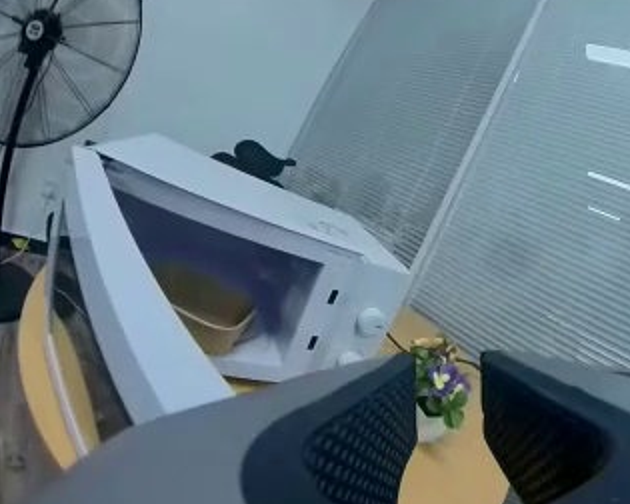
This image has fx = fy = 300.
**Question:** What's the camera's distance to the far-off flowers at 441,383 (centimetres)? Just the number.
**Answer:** 40.9

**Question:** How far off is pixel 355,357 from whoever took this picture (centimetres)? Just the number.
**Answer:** 43.8

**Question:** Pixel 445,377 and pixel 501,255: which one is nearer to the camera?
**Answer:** pixel 445,377

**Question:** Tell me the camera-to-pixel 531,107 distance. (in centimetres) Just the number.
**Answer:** 75.8

